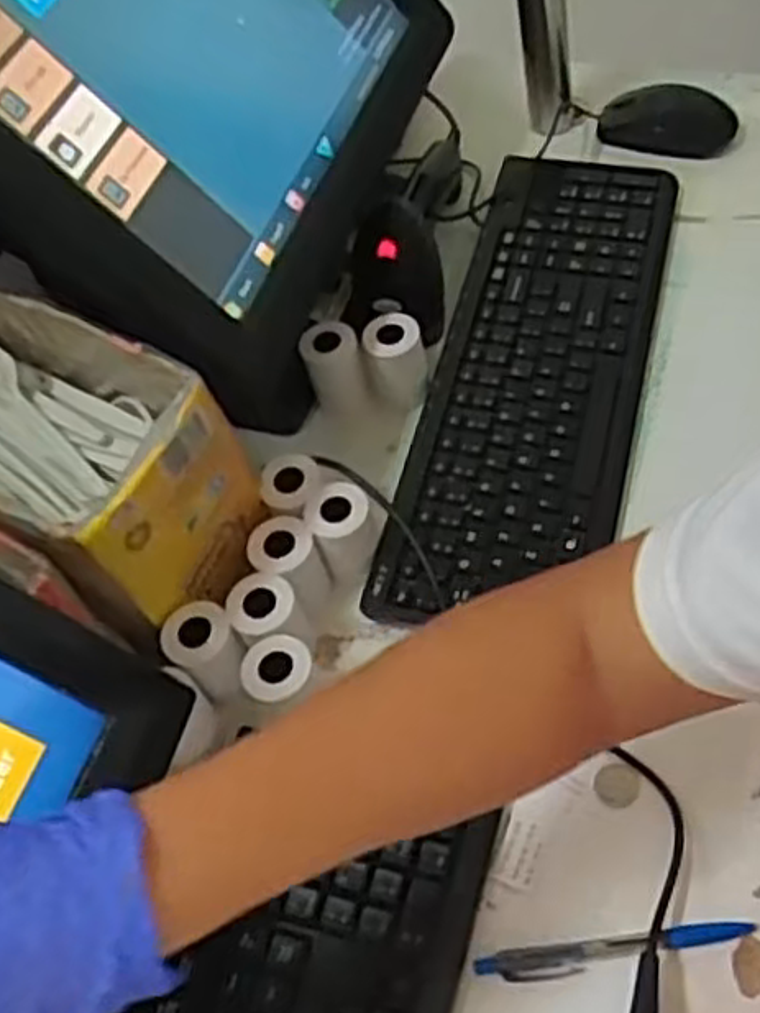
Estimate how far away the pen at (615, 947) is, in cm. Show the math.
Opposite edges: (474, 972), (757, 929)
Physical size parallel to the image plane ≈ 13.8 cm
Apparent size = √((757 - 474)² + (972 - 929)²) = 286 px
Focal length ≈ 1030 px
Depth = focal length × physical size / apparent size = 1030 × 13.8 / 286 = 49.7 cm
